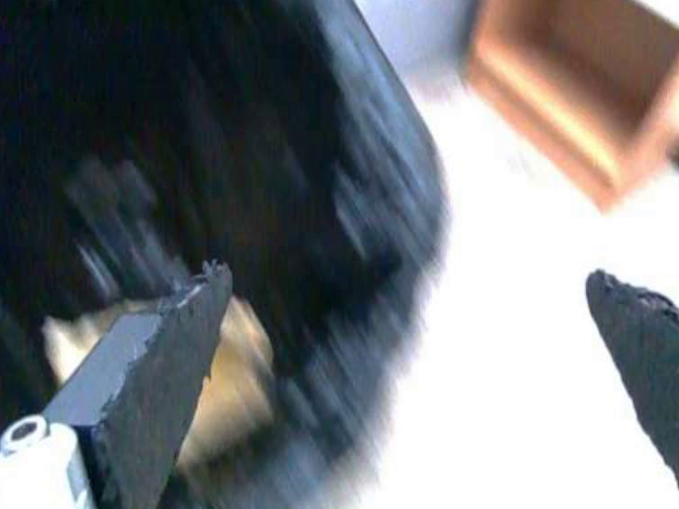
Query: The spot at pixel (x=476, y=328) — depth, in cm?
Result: 61.1 cm
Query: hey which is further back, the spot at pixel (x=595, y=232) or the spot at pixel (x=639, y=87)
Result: The spot at pixel (x=639, y=87)
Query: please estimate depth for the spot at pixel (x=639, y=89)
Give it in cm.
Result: 90.7 cm
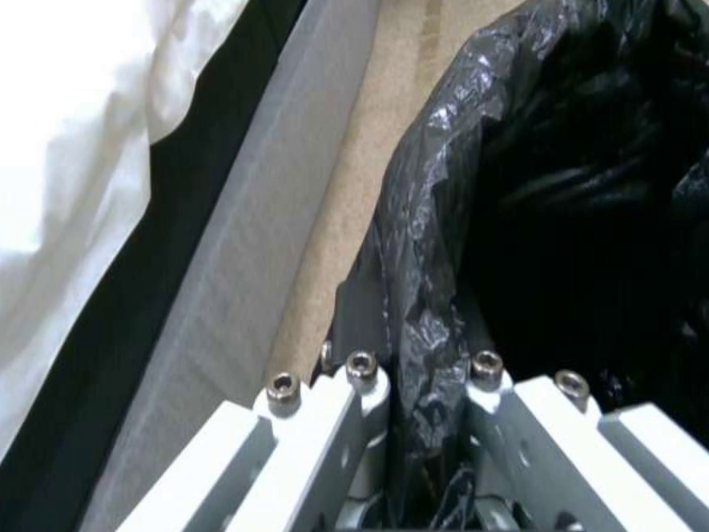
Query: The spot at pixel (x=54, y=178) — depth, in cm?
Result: 23.4 cm
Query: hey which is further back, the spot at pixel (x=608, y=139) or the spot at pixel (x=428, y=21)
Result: The spot at pixel (x=428, y=21)
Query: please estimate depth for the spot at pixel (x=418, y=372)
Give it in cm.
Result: 9.0 cm
